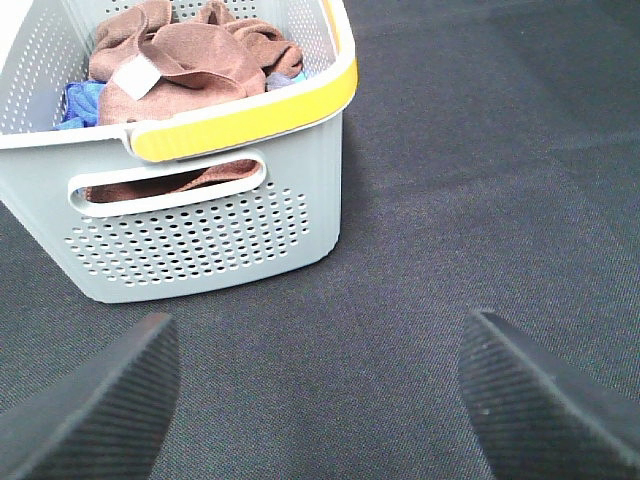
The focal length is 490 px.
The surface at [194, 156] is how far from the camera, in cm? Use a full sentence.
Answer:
The distance from the camera to the surface at [194, 156] is 29.1 centimetres.
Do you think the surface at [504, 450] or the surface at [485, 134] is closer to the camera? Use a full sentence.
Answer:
From the camera's viewpoint, the closer of the surface at [504, 450] and the surface at [485, 134] is the surface at [504, 450].
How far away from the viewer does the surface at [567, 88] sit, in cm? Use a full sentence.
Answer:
The surface at [567, 88] is at a depth of 58.3 centimetres.
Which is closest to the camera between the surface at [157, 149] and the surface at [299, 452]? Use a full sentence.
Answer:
Of the surface at [157, 149] and the surface at [299, 452], the one in front from the camera's view is the surface at [157, 149].
